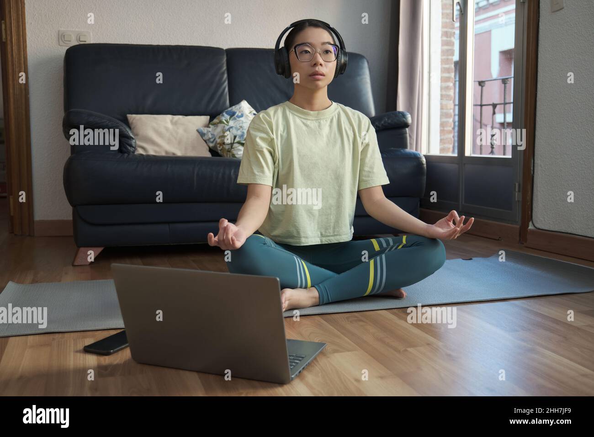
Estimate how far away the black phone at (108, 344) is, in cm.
129.1
